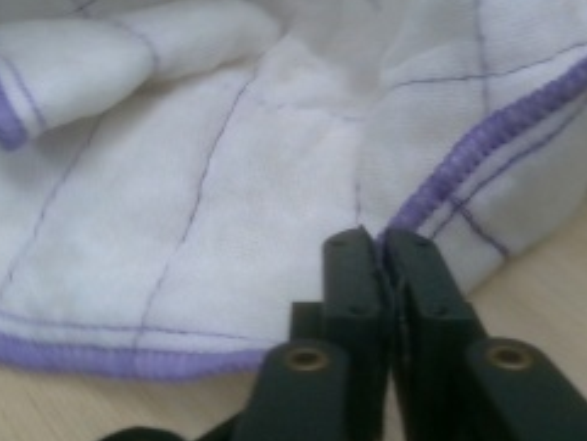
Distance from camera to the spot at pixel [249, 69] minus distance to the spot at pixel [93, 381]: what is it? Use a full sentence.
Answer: Relative to the camera, the spot at pixel [249, 69] is deeper than the spot at pixel [93, 381] by 3.9 cm.
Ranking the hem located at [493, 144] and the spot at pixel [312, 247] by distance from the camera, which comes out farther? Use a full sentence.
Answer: Of the hem located at [493, 144] and the spot at pixel [312, 247], the camera is farther from the spot at pixel [312, 247].
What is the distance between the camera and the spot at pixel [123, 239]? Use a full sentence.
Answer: The spot at pixel [123, 239] is at a depth of 12.9 cm.
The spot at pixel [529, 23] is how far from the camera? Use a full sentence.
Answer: Along the camera's viewing axis, the spot at pixel [529, 23] is 11.3 cm out.
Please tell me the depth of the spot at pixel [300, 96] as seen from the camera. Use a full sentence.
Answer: Measured from the camera, the spot at pixel [300, 96] is 15.8 cm away.
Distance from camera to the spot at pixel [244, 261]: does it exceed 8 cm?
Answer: yes
